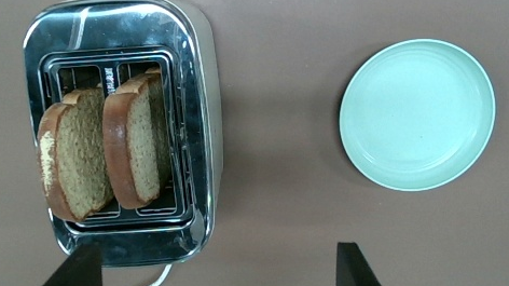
Would you mind estimating how wide the plate at column 416, row 117 is?
A: 4.4 inches
B: 13.9 inches
C: 24.8 inches
D: 7.8 inches
D
What's the distance to the plate at column 416, row 117 from the camera position?
A: 11.5 inches
B: 21.4 inches
B
What's the depth to the toaster at column 97, row 39?
A: 56.4 inches
B: 27.7 inches
C: 13.6 inches
C
